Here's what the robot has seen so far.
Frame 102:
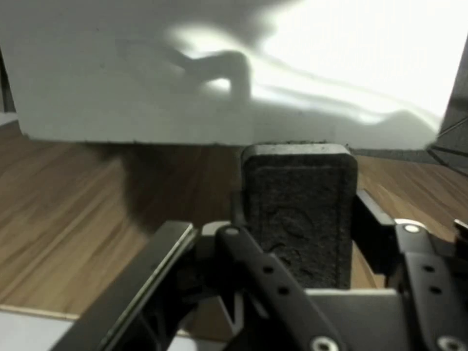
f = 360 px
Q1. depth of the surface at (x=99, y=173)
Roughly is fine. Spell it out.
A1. Eighty-eight centimetres.

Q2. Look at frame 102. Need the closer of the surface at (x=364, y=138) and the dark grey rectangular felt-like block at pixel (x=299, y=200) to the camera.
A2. The dark grey rectangular felt-like block at pixel (x=299, y=200).

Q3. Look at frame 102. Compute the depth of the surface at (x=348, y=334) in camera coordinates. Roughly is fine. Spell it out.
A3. Eight centimetres.

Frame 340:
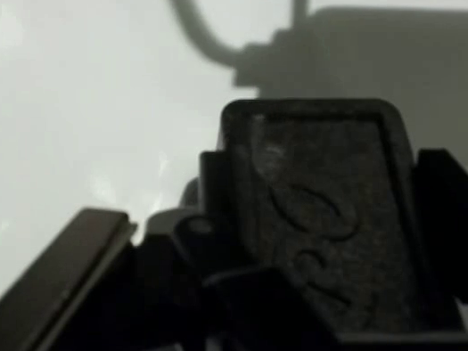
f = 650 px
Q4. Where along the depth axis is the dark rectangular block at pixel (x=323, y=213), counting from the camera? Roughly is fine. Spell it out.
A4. Sixteen centimetres.

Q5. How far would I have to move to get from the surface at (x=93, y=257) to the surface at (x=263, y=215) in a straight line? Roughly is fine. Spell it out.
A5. Five centimetres.

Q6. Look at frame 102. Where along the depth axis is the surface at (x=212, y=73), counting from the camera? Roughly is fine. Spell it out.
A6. Twenty-four centimetres.

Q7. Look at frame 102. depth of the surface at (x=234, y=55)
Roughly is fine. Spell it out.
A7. Twenty-three centimetres.

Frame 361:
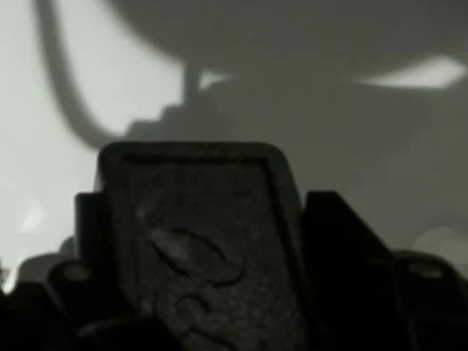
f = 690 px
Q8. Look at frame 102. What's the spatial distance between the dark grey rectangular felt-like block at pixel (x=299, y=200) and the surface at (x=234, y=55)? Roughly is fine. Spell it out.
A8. Twelve centimetres.

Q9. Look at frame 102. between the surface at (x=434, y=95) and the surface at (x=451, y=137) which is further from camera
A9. The surface at (x=451, y=137).

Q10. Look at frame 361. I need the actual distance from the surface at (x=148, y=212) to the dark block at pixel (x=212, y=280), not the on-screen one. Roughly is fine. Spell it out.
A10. Two centimetres.

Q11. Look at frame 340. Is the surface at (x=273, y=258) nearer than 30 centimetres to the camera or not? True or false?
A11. True.

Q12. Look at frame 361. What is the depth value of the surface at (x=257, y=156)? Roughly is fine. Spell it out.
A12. Eighteen centimetres.

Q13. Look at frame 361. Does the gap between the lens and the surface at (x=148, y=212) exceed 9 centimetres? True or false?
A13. True.

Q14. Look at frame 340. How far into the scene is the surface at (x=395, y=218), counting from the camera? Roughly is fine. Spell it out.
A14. Sixteen centimetres.

